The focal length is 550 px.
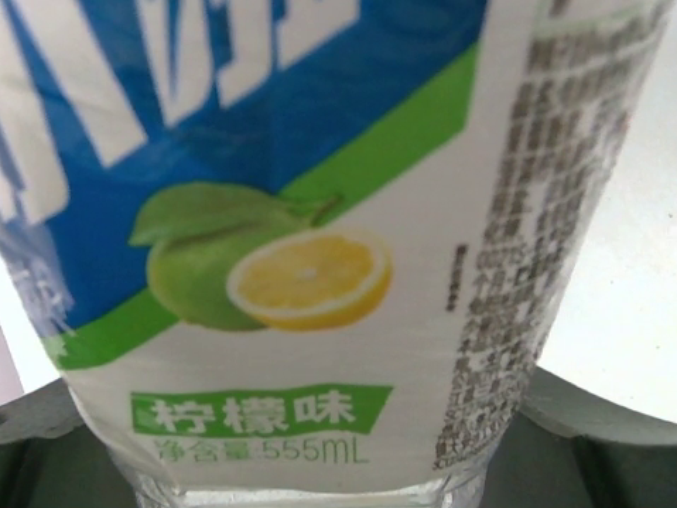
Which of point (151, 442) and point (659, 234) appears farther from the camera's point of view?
point (659, 234)

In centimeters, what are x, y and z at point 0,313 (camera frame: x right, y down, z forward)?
(-43.3, 7.6, 69.0)

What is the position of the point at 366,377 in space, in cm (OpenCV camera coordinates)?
(0.3, 1.4, 6.5)

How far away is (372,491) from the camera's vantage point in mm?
79

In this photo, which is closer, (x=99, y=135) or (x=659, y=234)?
(x=99, y=135)

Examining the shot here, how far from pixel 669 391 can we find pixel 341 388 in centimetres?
29.4

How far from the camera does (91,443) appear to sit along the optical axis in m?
0.08

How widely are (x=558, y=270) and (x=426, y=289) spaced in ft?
0.06

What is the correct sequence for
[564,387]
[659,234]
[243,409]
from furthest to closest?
[659,234] > [564,387] > [243,409]

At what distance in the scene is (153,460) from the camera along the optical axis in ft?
0.25

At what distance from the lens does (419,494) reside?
8.1cm

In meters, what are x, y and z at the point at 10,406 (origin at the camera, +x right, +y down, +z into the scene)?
(-0.049, 0.023, 0.080)

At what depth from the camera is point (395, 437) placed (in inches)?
2.83

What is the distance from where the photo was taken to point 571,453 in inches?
2.53

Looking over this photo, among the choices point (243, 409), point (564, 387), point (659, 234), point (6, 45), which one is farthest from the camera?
point (659, 234)

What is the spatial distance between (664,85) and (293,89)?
32.6cm

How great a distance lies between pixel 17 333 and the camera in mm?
664

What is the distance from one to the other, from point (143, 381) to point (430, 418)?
1.42 inches

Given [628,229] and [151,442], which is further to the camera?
[628,229]

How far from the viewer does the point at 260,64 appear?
0.05 m

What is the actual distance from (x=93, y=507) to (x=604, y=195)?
1.028 ft

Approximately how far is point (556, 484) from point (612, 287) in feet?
0.90

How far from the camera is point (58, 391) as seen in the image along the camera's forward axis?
88 mm
